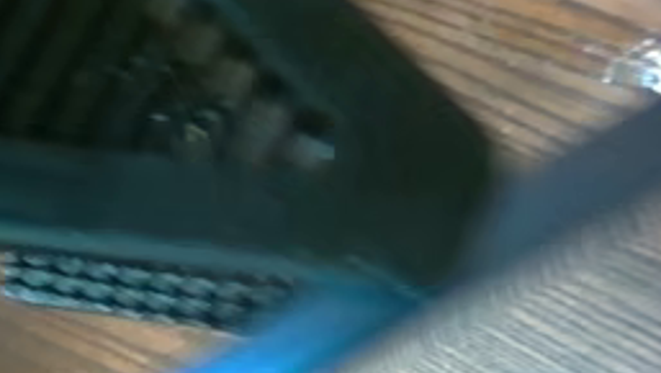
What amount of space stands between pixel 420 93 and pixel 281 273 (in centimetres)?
2.0

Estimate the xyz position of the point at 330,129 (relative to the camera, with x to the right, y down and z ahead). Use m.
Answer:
(0.000, -0.005, 0.076)

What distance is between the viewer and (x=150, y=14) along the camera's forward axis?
8.1 centimetres

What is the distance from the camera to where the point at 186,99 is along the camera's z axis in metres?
0.079

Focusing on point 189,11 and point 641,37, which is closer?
point 189,11

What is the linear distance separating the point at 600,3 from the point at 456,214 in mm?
192

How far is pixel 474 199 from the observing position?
2.99 inches

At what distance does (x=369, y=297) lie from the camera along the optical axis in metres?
0.076

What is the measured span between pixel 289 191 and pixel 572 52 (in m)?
0.197

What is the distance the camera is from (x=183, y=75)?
8.0 centimetres

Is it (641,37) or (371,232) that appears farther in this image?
(641,37)

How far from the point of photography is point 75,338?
1.232ft

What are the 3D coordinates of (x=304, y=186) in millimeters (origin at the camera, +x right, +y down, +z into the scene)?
(-3, 0, 75)

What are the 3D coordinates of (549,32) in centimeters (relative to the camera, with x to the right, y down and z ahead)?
(6.0, -4.3, 25.7)

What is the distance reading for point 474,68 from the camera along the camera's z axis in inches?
10.59

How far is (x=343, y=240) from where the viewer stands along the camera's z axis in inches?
2.93

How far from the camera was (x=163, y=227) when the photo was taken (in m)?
0.073

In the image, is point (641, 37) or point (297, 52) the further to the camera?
point (641, 37)

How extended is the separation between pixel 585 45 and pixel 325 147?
19.4 cm
